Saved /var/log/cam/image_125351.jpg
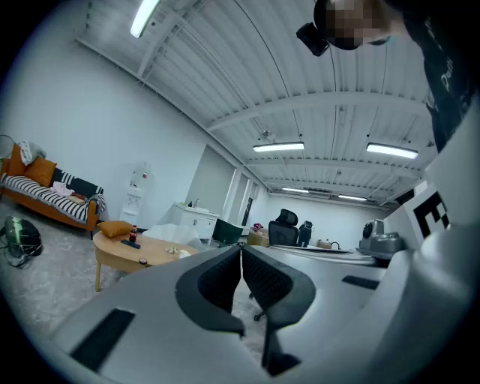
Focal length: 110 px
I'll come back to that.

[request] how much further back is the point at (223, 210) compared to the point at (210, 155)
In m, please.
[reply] Looks like 0.70 meters.
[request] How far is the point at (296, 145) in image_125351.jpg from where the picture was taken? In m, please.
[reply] 1.98 meters or so.
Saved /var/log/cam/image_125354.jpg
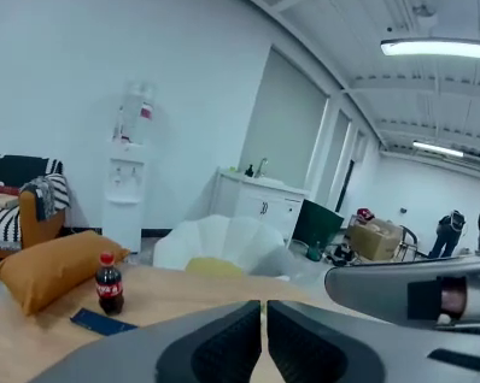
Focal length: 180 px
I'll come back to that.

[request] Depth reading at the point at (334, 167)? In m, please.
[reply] Looks like 3.41 meters.
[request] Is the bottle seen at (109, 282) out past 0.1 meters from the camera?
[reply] Yes
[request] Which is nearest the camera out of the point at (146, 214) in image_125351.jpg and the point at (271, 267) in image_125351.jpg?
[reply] The point at (271, 267) in image_125351.jpg is the nearer one.
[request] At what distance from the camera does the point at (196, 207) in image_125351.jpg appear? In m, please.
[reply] I'd say 2.68 meters.
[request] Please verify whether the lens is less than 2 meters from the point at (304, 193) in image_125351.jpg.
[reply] No
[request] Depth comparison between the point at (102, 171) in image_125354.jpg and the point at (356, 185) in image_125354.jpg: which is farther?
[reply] The point at (356, 185) in image_125354.jpg is deeper.
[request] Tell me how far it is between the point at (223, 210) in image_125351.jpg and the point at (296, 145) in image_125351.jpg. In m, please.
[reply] They're about 2.82 meters apart.
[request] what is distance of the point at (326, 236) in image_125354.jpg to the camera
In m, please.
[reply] That's 2.26 meters.
